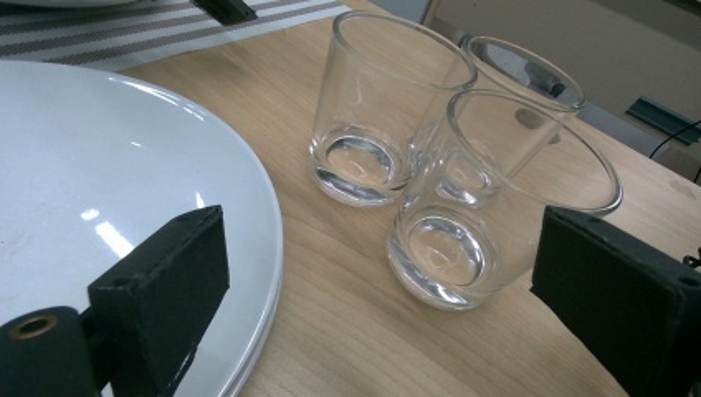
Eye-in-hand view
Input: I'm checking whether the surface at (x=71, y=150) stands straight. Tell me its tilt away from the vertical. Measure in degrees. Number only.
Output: 83
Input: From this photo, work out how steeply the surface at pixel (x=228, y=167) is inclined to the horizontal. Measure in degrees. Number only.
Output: 35
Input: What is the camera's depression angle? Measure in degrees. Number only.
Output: 45
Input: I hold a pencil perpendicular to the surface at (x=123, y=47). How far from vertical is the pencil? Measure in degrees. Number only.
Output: 1
